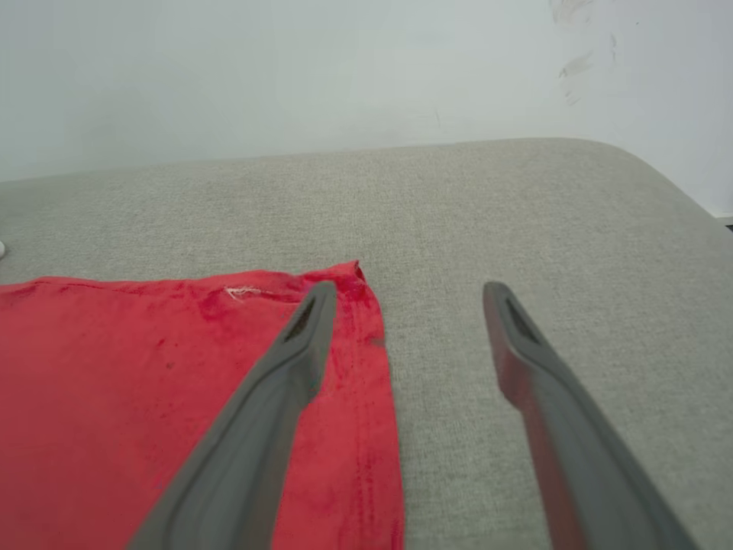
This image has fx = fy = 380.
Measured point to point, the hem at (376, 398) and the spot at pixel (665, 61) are 656 millimetres apart.
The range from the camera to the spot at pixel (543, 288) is 214 millimetres.
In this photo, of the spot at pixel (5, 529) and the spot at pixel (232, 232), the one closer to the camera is the spot at pixel (5, 529).
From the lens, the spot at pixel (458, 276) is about 227 millimetres away.
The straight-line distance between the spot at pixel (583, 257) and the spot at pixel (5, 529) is 317 millimetres.
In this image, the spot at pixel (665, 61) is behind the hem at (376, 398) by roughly 320 millimetres.
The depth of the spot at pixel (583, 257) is 232 millimetres.
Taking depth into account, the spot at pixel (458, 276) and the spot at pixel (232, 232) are 166 millimetres apart.
